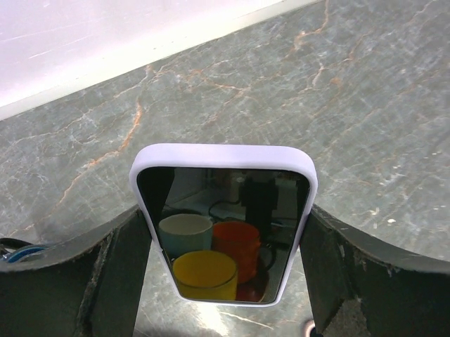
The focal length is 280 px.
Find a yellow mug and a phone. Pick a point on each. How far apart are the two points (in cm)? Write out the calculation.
Yellow mug: pixel (205, 274), depth ≈ 17.0 cm
Phone: pixel (226, 208), depth ≈ 12.5 cm
Difference in the image plane ≈ 4.9 cm
Depth difference = 17.0 − 12.5 = 4.5 cm
Distance = √(difference in the image plane² + depth difference²) = √(4.9² + 4.5²) = 6.7 cm
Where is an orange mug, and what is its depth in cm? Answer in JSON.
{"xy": [235, 238], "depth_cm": 14.2}
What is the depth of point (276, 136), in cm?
39.3
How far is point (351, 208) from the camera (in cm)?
37.1
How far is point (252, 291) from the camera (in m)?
0.186
